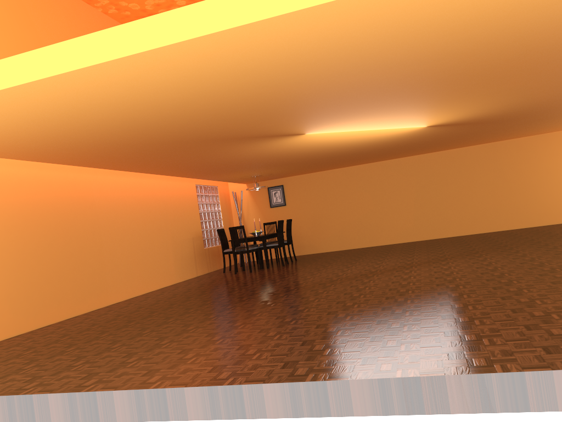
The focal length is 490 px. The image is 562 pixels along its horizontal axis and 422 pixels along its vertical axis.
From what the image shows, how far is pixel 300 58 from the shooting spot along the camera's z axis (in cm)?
293

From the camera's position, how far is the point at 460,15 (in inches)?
103

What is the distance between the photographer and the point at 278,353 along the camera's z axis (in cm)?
284

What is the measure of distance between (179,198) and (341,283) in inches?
168

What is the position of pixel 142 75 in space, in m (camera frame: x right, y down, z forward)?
(-0.81, -0.79, 2.83)

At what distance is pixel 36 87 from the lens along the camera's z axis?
9.12 ft

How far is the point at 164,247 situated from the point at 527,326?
619 centimetres

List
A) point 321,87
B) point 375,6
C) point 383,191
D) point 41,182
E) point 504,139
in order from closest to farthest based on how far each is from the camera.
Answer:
point 375,6 < point 321,87 < point 41,182 < point 504,139 < point 383,191

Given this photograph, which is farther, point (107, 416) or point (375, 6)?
point (107, 416)

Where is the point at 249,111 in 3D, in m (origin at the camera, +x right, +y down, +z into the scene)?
(-0.26, -0.84, 4.08)

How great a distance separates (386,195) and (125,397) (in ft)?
26.6

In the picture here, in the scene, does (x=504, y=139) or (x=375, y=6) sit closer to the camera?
(x=375, y=6)

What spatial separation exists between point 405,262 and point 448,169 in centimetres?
389

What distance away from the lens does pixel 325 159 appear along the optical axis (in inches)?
327

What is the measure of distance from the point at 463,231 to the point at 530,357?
7.82 m

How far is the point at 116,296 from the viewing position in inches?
258

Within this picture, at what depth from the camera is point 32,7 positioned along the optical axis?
19.1 ft

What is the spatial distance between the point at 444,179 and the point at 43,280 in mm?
7396

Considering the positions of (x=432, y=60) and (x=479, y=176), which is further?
(x=479, y=176)

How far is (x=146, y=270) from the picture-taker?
289 inches

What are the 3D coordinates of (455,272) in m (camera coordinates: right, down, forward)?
(1.77, 0.63, 4.95)

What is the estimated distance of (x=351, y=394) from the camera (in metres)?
2.22

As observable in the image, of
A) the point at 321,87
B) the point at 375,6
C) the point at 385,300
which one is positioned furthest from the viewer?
the point at 385,300
